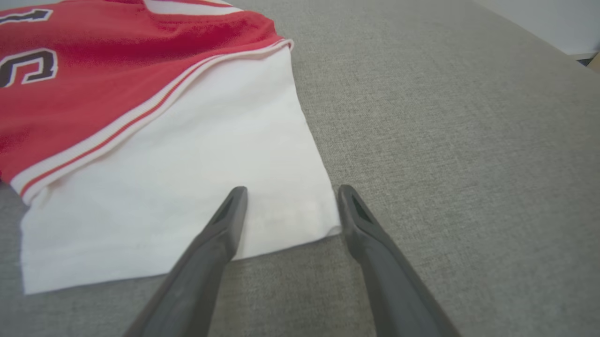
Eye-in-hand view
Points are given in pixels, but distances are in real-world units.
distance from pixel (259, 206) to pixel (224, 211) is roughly 0.7 inches
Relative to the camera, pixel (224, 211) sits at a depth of 3.6 inches.
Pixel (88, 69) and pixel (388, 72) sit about 7.7 inches from each other.
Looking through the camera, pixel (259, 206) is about 4.1 inches away.
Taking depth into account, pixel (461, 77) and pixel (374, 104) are 2.7 inches apart.
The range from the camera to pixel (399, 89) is 5.7 inches.
